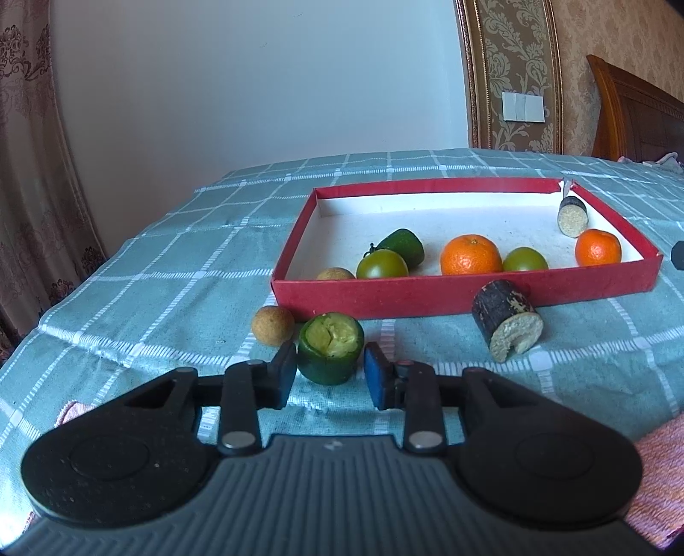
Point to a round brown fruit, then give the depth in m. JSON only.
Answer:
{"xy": [272, 324], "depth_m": 0.187}

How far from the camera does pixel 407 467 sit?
52 mm

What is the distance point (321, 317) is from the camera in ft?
0.51

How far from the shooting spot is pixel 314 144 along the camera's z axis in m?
0.85

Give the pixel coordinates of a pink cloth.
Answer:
(658, 479)

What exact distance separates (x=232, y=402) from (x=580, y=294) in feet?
0.75

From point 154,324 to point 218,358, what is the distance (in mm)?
83

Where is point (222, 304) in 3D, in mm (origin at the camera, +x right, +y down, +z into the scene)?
(-89, 27, 246)

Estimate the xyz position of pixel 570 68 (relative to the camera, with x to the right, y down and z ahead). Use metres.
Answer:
(0.868, -0.743, 0.736)

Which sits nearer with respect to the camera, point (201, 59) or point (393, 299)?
point (393, 299)

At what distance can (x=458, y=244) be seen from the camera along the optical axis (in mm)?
204

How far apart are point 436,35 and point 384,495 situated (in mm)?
993

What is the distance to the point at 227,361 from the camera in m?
0.19

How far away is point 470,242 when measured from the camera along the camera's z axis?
20.1 centimetres

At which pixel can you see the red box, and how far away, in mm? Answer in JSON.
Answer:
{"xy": [428, 295], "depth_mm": 188}

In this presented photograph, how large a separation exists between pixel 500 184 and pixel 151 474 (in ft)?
1.28

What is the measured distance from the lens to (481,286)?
6.99 inches

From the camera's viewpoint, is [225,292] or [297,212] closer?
[225,292]

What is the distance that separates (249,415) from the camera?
7.0cm

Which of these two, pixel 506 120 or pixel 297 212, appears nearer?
pixel 297 212
